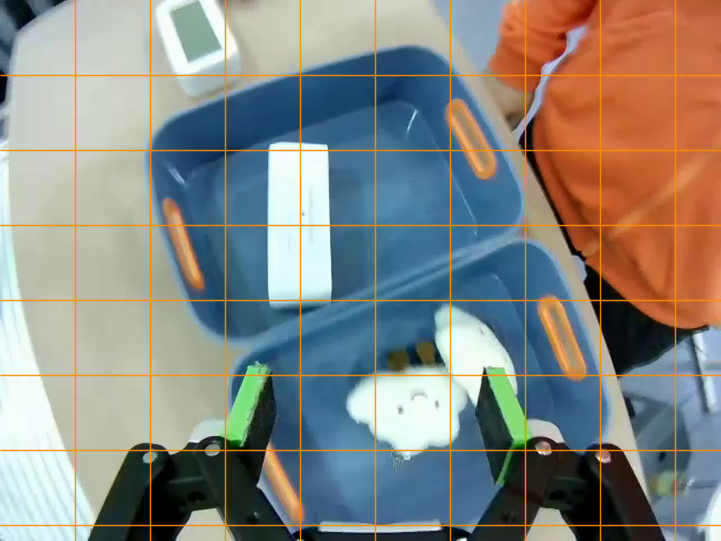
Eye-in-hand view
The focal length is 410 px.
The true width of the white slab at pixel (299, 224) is 47 millimetres.
